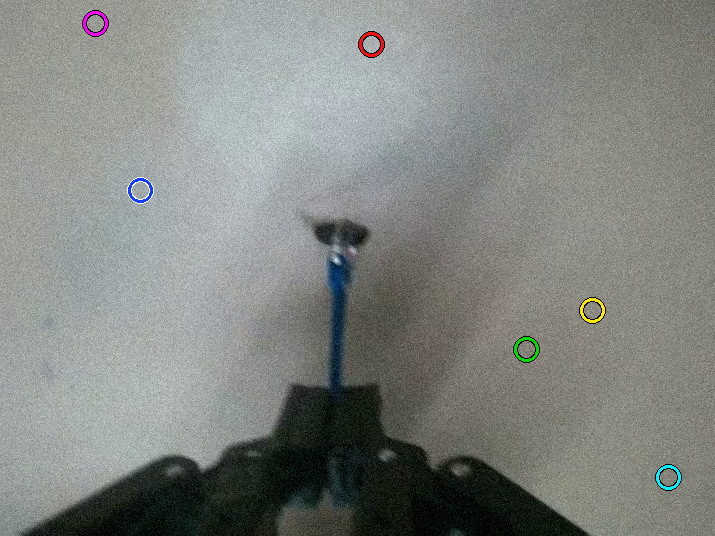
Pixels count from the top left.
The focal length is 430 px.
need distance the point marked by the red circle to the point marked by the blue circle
Just about 16.1 cm.
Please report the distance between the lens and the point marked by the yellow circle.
It's roughly 28.5 cm from the lens.
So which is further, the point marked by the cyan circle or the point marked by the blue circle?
My answer is the point marked by the cyan circle.
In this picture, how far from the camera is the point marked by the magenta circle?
The point marked by the magenta circle sits about 23.7 cm away.
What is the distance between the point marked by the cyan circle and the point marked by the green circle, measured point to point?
It's about 15.4 cm.
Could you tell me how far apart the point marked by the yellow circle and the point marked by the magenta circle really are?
The distance is about 34.6 cm.
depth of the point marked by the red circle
Somewhere near 24.5 cm.
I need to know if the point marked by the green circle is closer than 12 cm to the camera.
no
